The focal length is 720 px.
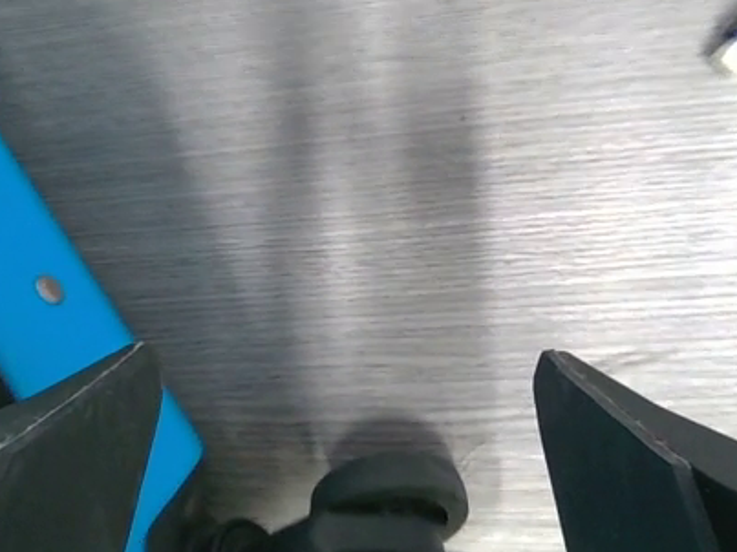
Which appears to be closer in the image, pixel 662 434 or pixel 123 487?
pixel 662 434

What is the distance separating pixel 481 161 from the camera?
0.231 meters

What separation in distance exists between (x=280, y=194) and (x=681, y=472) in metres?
0.177

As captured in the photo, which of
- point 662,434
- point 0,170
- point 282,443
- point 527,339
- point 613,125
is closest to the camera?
point 662,434

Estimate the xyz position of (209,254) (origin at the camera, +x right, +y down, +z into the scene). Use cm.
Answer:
(-5.6, -0.7, 25.1)

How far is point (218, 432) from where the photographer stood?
269 mm

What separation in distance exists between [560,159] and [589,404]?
0.125 metres

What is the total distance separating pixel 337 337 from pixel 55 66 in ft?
0.438

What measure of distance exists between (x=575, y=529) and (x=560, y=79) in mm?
143

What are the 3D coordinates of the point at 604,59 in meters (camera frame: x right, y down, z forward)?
(0.071, -0.066, 0.218)

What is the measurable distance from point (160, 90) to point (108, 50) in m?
0.021

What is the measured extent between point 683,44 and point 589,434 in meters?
0.145

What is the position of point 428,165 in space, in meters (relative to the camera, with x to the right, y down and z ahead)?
(0.020, -0.036, 0.233)

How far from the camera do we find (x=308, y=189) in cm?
24.1

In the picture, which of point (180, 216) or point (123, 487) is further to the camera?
point (180, 216)

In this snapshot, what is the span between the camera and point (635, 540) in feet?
0.328

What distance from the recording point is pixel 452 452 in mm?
258

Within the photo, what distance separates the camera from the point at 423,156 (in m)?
0.233

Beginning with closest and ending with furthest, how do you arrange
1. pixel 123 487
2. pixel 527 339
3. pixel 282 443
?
1. pixel 123 487
2. pixel 527 339
3. pixel 282 443

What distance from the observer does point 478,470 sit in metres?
0.259

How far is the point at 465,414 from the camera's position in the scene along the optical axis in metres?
0.254

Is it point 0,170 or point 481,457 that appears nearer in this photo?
point 0,170

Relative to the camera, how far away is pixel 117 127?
0.243 meters
